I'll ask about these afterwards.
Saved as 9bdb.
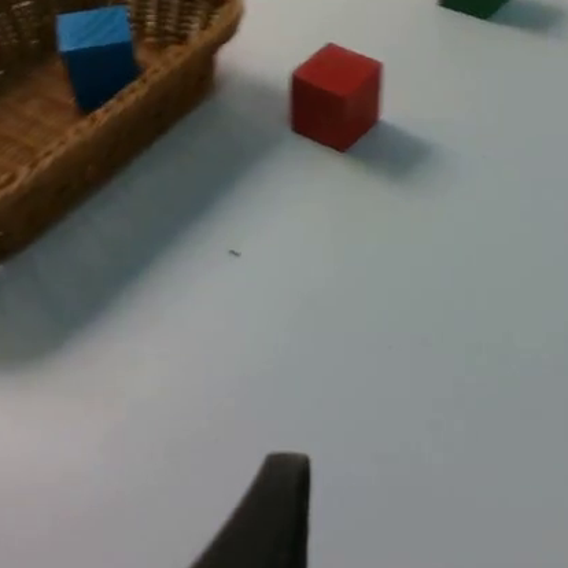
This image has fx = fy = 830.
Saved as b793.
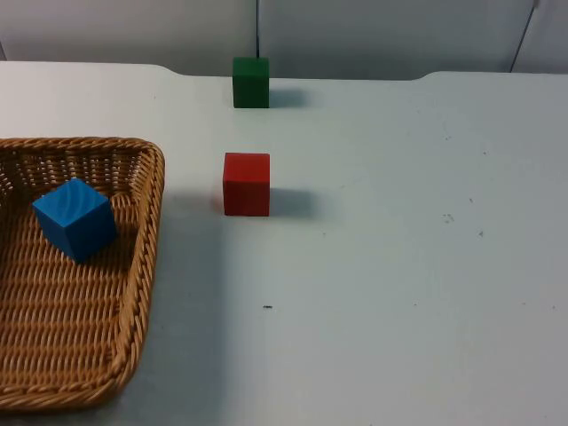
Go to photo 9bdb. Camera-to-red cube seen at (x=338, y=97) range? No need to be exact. 585 mm
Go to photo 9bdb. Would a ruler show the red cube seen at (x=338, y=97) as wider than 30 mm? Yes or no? yes
